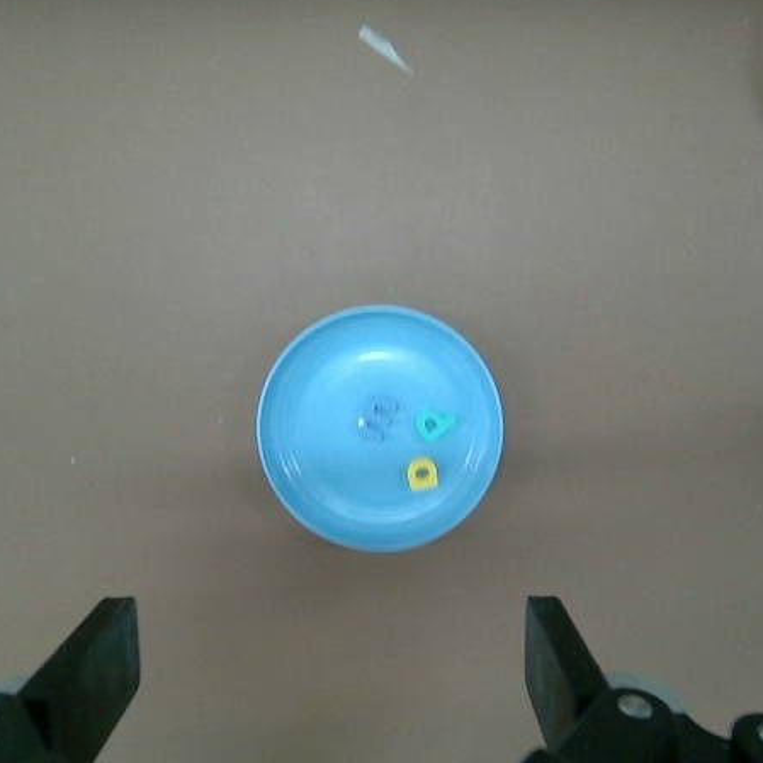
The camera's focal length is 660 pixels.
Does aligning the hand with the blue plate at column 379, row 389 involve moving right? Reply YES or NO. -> YES
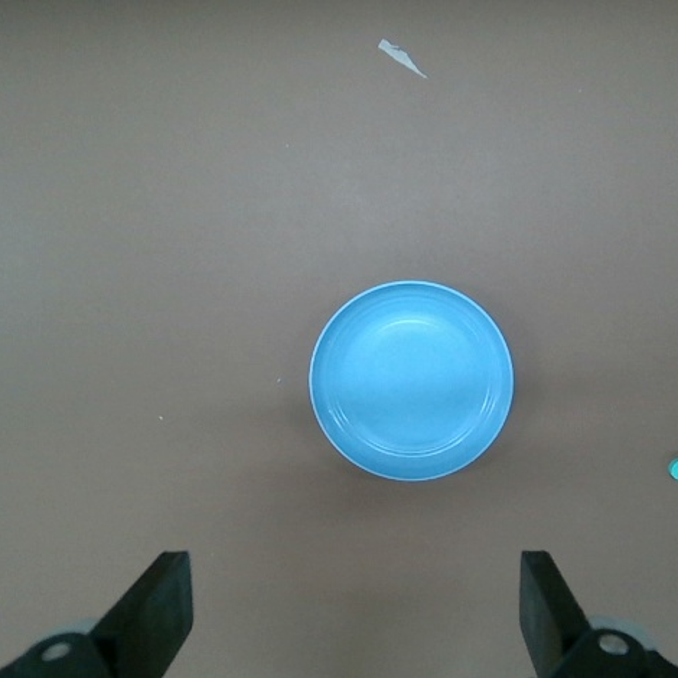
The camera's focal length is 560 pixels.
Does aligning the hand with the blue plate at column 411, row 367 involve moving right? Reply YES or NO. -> YES
